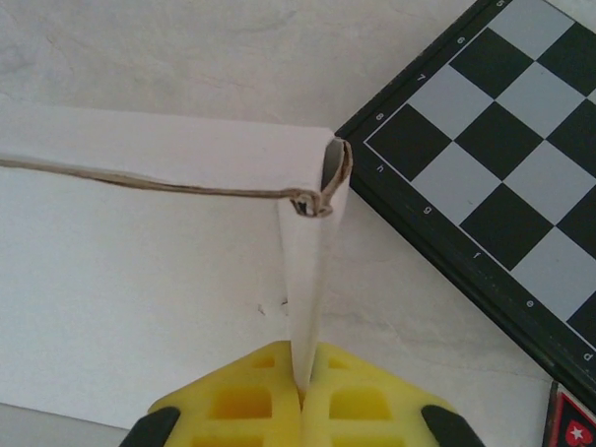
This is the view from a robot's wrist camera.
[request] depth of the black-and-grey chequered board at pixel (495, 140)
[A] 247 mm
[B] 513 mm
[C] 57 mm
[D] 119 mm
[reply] [A] 247 mm
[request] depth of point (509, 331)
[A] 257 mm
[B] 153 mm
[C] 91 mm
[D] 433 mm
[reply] [A] 257 mm
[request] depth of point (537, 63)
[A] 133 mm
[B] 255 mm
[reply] [B] 255 mm
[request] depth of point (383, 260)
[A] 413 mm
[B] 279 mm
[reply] [B] 279 mm
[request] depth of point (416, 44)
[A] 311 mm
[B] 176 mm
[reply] [A] 311 mm
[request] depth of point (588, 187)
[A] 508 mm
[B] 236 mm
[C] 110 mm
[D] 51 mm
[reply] [B] 236 mm
